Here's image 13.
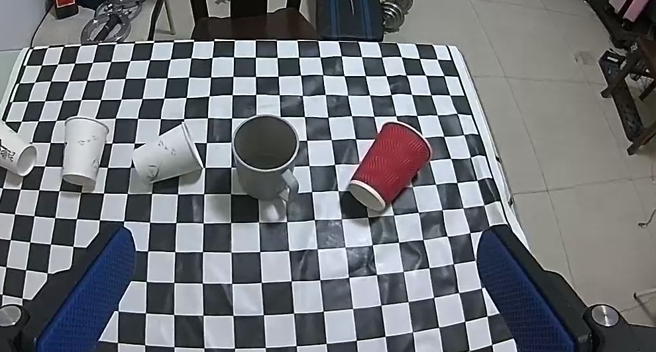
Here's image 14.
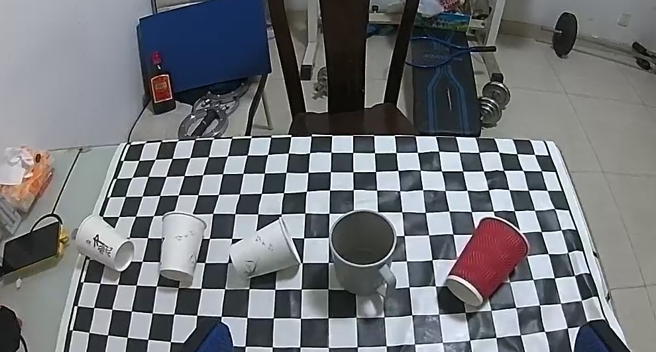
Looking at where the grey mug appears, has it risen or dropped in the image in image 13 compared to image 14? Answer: Risen
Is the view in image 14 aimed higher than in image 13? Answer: Yes
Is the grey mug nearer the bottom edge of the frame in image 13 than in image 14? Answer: No
